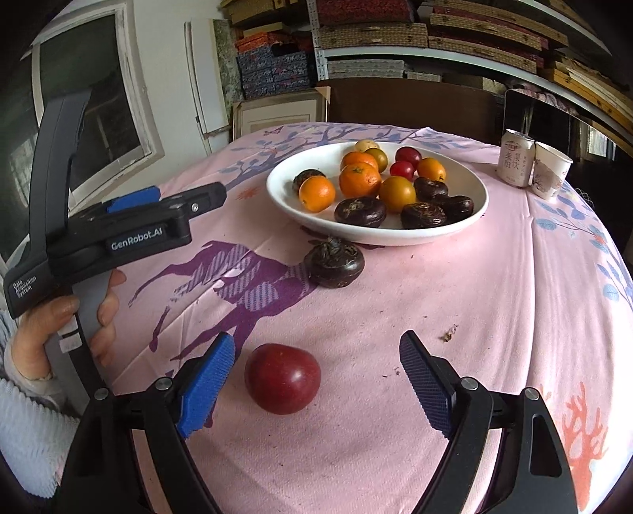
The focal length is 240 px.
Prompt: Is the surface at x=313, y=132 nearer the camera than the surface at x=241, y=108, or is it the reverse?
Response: The surface at x=313, y=132

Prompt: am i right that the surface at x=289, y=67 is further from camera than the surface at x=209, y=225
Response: Yes

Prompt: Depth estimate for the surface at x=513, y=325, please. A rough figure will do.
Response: 136 millimeters

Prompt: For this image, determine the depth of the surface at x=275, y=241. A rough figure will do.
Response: 239 millimeters

